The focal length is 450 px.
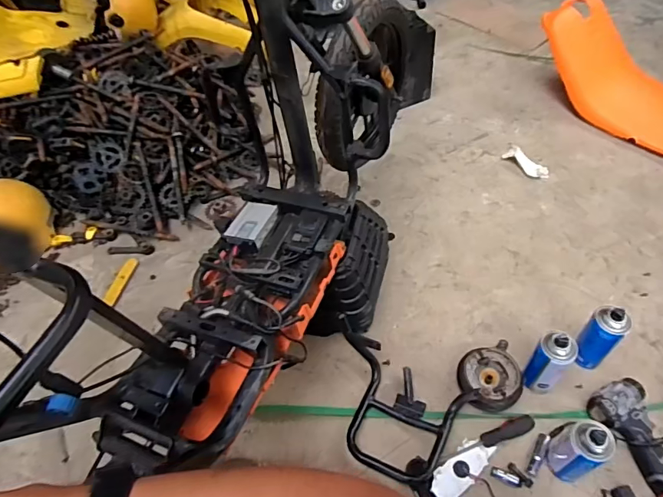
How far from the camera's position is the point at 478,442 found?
0.829 m

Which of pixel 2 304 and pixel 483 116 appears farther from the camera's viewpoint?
pixel 483 116

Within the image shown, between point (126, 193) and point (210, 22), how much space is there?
785 mm

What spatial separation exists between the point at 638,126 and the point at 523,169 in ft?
1.179

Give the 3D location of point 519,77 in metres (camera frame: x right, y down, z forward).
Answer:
(0.659, -0.599, 1.550)

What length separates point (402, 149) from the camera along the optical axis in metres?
1.362

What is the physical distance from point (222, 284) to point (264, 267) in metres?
0.079

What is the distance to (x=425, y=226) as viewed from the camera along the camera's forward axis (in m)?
1.179

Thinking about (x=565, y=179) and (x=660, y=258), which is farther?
(x=565, y=179)

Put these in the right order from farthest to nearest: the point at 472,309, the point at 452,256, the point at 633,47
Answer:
the point at 633,47
the point at 452,256
the point at 472,309

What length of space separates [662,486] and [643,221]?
2.194ft

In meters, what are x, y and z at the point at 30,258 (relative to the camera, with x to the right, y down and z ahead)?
(-0.768, 0.025, 1.215)

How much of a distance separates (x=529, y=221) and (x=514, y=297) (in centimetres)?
23.4

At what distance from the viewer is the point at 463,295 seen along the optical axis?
1.033 metres

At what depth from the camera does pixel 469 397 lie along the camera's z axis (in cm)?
84.1

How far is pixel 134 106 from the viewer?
1.323 meters

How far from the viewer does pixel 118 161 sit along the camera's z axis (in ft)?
4.287

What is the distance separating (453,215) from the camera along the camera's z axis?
1200 mm

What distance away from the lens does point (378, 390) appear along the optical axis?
0.919 meters

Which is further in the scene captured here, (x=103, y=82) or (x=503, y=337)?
(x=103, y=82)

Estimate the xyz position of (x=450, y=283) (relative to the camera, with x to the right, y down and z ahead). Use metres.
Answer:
(0.281, 0.083, 1.053)

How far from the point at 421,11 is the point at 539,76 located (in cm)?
64.7

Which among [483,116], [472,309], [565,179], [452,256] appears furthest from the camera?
[483,116]
